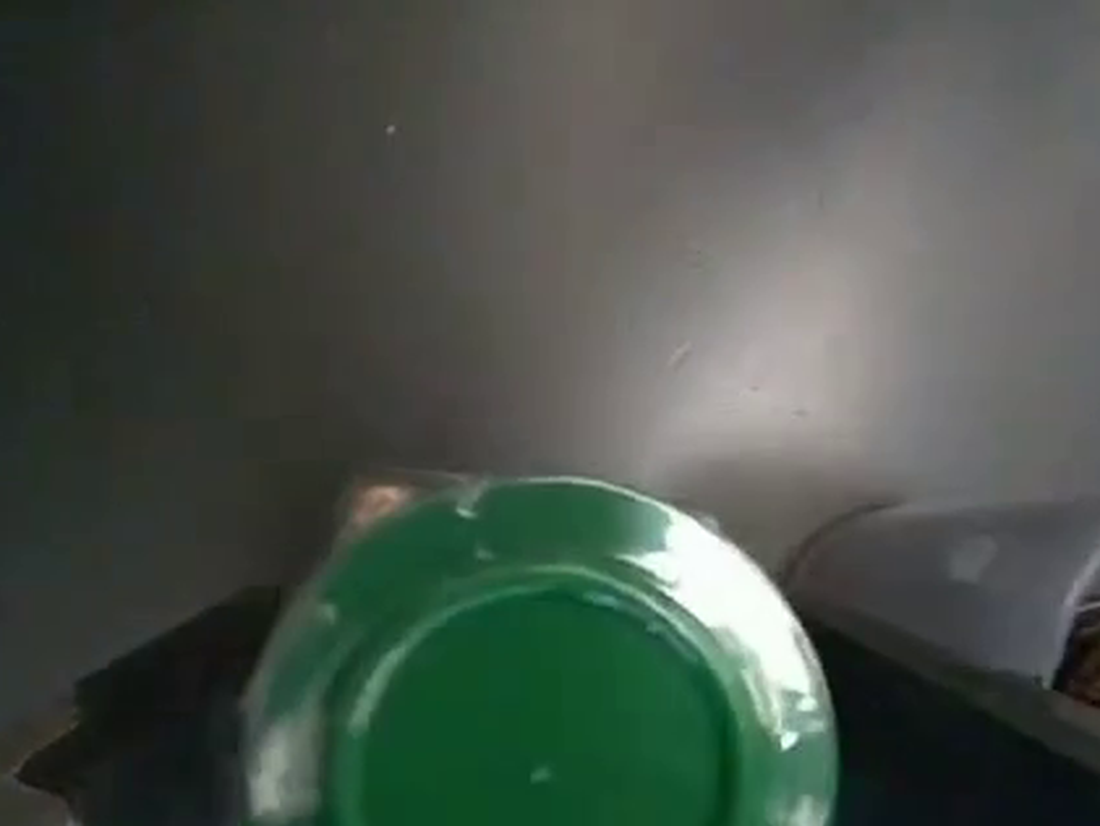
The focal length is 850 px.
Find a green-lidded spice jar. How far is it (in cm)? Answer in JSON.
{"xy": [542, 746], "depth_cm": 6.6}
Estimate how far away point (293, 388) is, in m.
0.168
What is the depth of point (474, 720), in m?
0.066
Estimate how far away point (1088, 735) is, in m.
0.066
